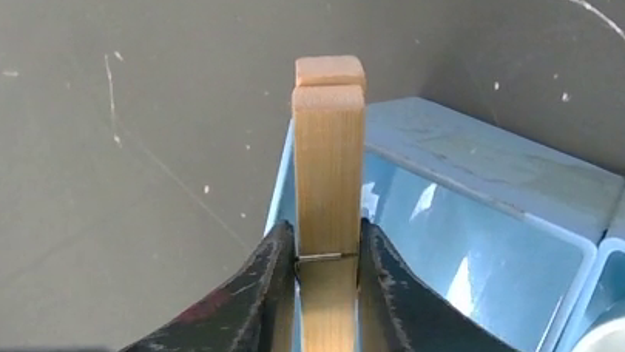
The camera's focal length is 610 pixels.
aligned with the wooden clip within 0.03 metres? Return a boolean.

false

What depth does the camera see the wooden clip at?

Somewhere near 0.113 metres.

